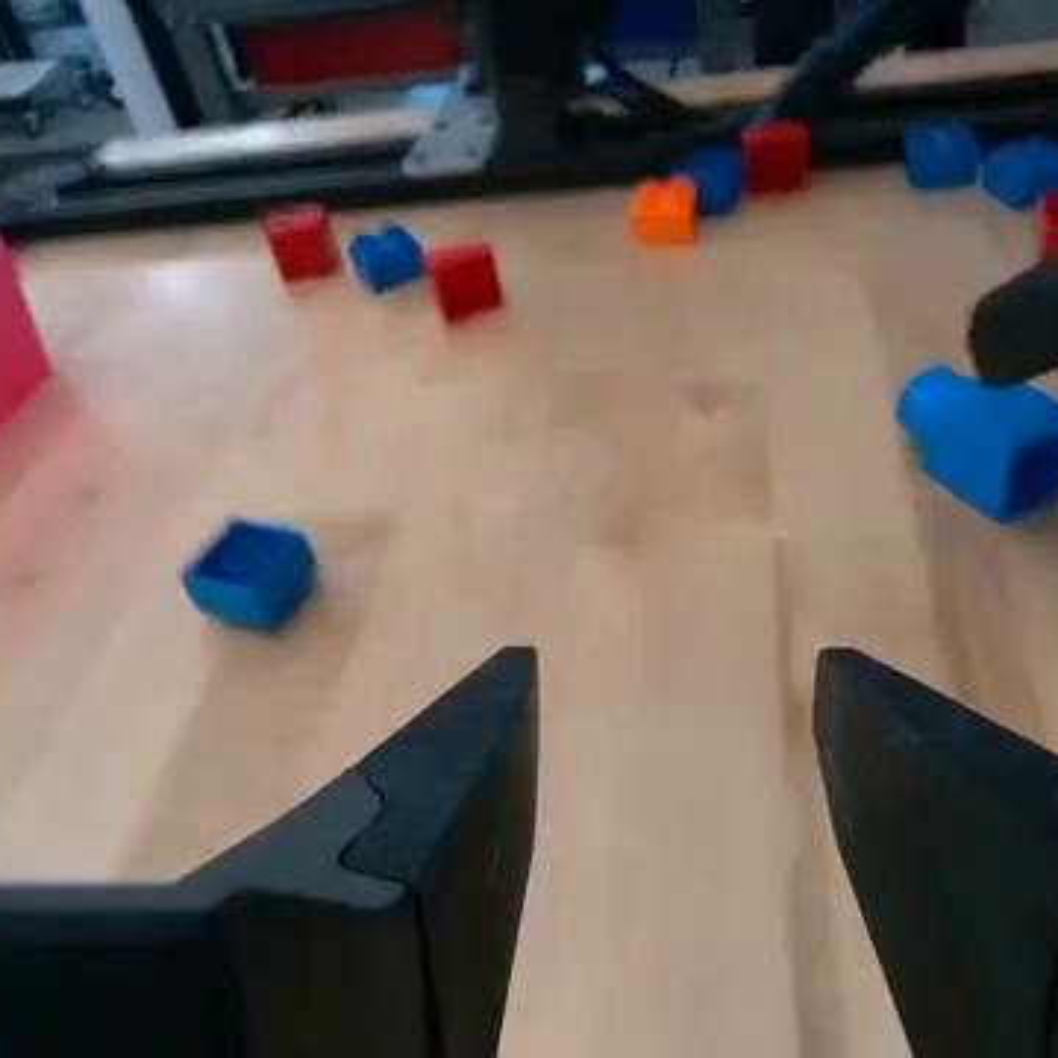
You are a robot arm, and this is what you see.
For a two-finger grasp, how wide is the lone blue cube located at (x=251, y=574), in cm? Answer: 3.9 cm
If I'm looking through this camera, how far away is the lone blue cube located at (x=251, y=574), in cm? Answer: 32.2 cm
Depth to the larger blue brick located at (x=988, y=442), please. Give it in cm. Answer: 30.5 cm
